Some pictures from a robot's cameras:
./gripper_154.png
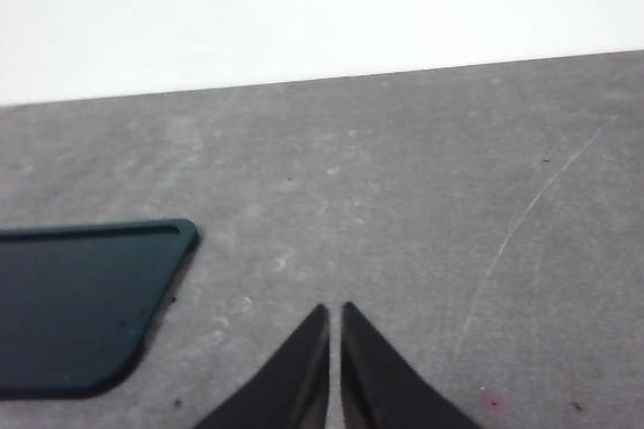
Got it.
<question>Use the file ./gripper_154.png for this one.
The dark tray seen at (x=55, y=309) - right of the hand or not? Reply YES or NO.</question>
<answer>NO</answer>
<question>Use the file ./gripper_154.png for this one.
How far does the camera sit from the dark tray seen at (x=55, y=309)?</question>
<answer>33.8 centimetres</answer>
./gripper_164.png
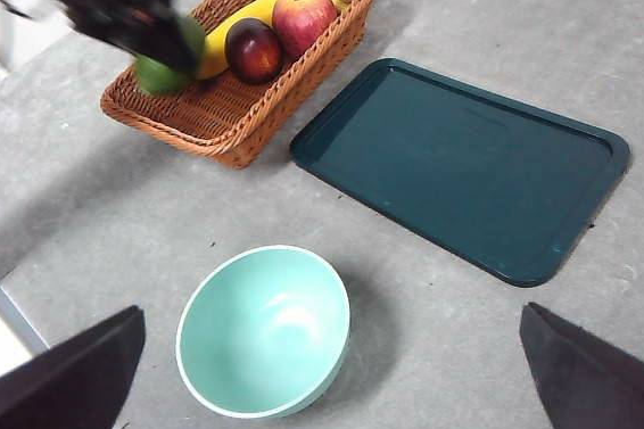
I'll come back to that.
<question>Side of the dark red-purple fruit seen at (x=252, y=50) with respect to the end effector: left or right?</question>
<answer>left</answer>
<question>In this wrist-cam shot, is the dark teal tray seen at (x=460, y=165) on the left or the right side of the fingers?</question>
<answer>right</answer>
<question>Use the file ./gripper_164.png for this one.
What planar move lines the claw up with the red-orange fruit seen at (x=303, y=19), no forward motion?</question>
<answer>2.9 centimetres left, 5.3 centimetres up</answer>
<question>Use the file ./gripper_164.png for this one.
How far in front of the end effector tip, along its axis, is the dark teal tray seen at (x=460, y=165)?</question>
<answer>32.3 centimetres</answer>
